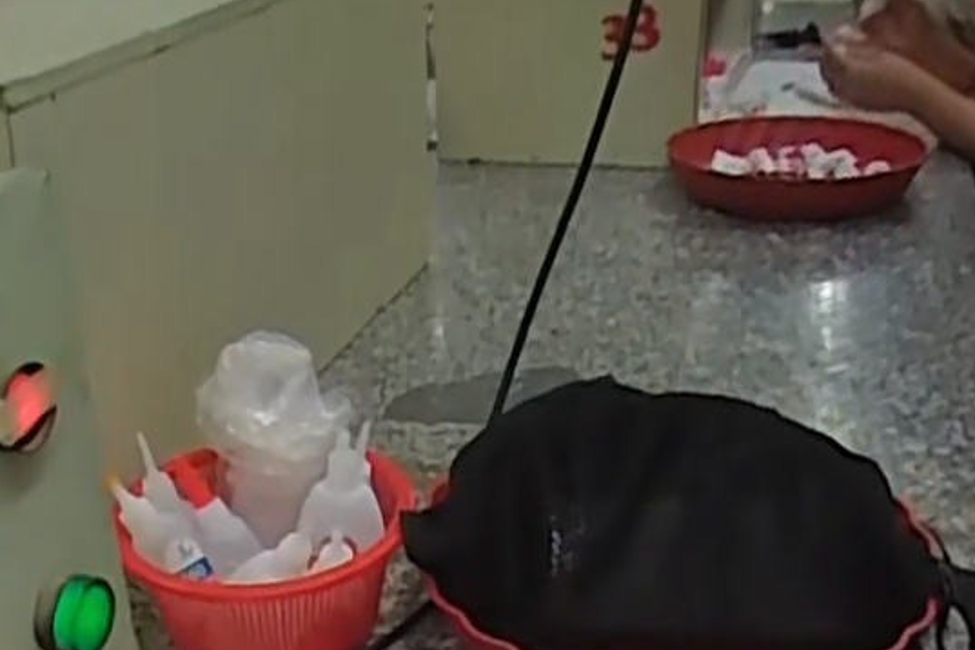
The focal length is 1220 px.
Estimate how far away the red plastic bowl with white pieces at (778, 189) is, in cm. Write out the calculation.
Opposite edges: (667, 159), (925, 159)
Actual span ~ 26.2 cm
Span in pixels = 925 - 667 = 258 px
Depth = focal length * actual span / span in pixels = 1220 * 26.2 / 258 = 123.9 cm
